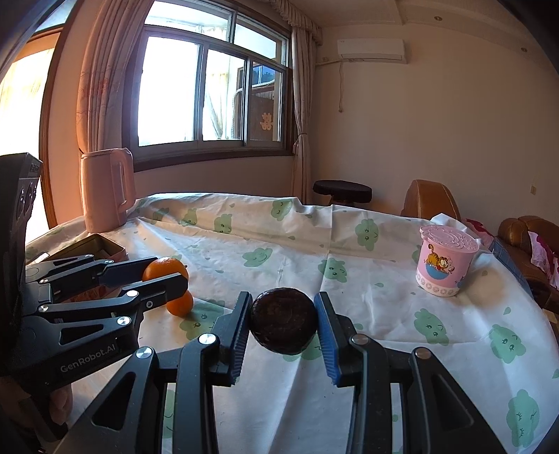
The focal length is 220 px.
Camera-to-surface at (109, 306) range? Tell me briefly.
Depth: 8.3 centimetres.

At what distance from the camera does the pink kettle located at (106, 189) appear? Tell me briefly.
The pink kettle located at (106, 189) sits about 42.2 centimetres away.

How far off is the dark brown round fruit located at (283, 320) from whoever took this picture? Tell me briefly.
Roughly 9.9 centimetres from the viewpoint.

Tell me the distance from the viewpoint to the surface at (210, 299). Tell me briefly.
24.5 centimetres, roughly.

What distance separates the surface at (400, 112) from the camera? Tell me briefly.
I'd estimate 183.7 centimetres.

At what distance from the camera does the surface at (321, 70) appear? Tell me briefly.
216.4 centimetres.

what is distance between the dark brown round fruit located at (283, 320) and the surface at (246, 399)
Tell me briefly.
9.8 centimetres or so.

